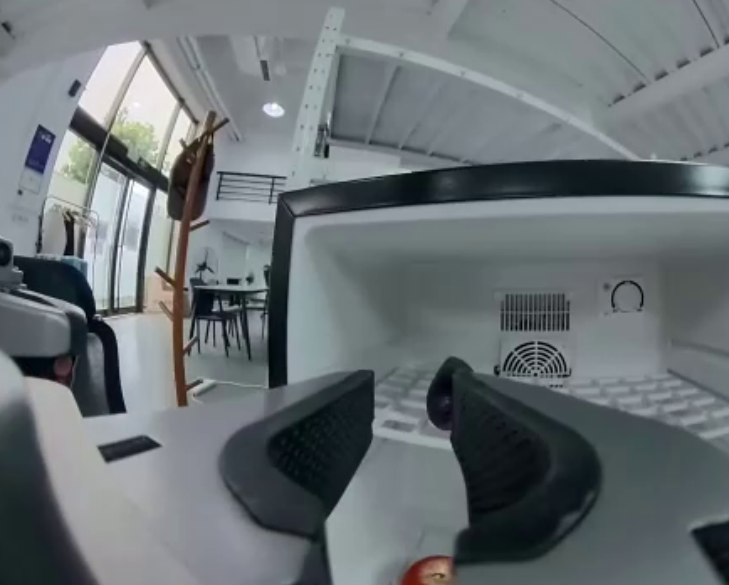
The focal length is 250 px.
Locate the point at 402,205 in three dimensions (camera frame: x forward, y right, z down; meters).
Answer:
(0.139, 0.021, -0.050)

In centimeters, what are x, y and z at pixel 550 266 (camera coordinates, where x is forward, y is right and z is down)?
(26.1, 22.7, -2.5)

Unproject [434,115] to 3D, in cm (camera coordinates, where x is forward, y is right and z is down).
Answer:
(82.1, 25.7, -69.7)

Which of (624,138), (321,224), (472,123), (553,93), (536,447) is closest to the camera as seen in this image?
(536,447)

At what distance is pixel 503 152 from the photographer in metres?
1.016

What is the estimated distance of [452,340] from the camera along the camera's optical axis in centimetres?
32.8

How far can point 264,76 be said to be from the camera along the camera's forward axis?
3686 millimetres

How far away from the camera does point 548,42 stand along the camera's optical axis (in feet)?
3.064

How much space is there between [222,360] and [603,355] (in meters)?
3.171

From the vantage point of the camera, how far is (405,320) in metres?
0.353

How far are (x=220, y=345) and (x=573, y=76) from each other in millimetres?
4724

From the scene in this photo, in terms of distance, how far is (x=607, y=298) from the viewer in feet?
0.744

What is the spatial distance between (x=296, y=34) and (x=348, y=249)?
180.7cm

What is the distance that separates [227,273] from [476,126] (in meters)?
6.739

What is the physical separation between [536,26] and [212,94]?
607.9 centimetres

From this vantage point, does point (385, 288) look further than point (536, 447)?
Yes

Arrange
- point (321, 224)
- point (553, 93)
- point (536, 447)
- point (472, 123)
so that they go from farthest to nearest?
point (553, 93) > point (472, 123) > point (321, 224) > point (536, 447)

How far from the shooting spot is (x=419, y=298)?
1.140 feet

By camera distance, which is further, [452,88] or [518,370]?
[452,88]

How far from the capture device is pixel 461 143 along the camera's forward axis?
1.008 m

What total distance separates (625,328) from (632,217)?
0.780 feet

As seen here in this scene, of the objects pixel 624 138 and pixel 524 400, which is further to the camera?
pixel 624 138

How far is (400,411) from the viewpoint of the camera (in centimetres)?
22.1
